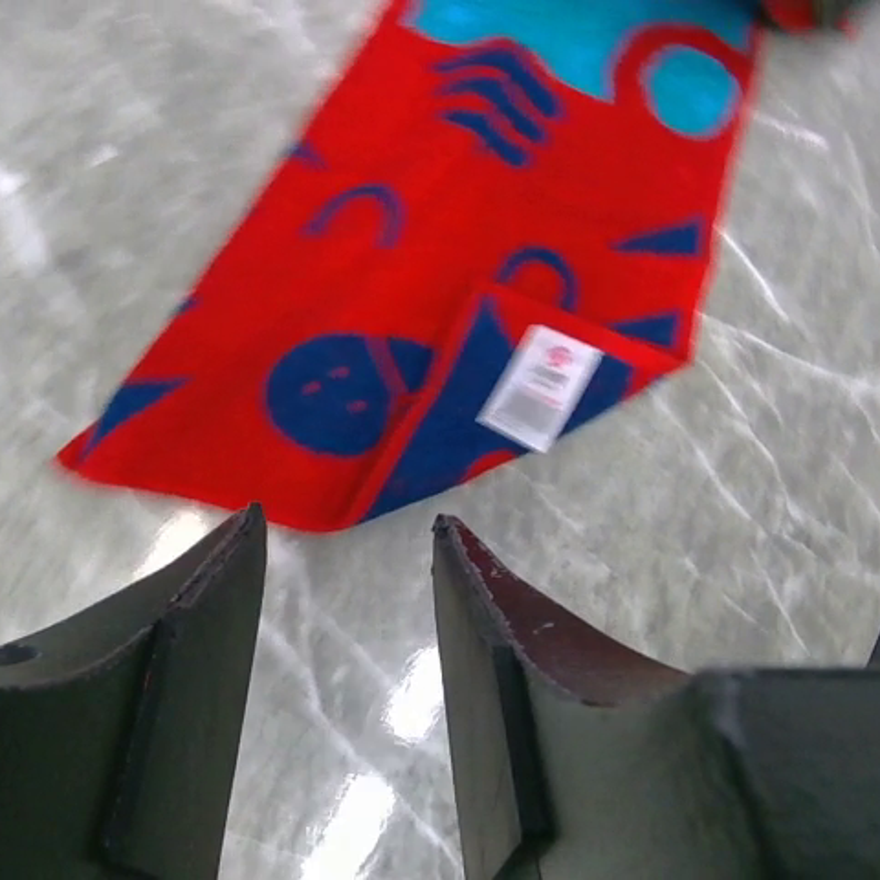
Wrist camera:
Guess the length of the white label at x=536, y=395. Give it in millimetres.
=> 51 millimetres.
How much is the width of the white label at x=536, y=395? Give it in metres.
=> 0.034 metres.
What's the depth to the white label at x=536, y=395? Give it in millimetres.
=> 311 millimetres.
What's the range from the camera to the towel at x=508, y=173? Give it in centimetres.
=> 32.7 centimetres.
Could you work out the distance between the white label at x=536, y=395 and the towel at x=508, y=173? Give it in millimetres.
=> 104 millimetres.
